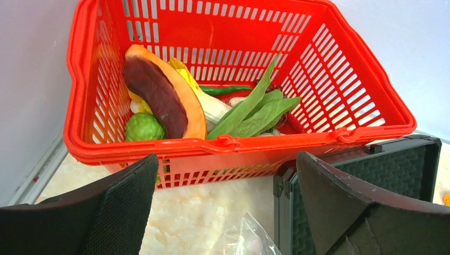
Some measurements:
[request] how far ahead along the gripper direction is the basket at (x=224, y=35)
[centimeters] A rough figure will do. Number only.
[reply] 37
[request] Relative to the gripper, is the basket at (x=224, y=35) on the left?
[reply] Yep.
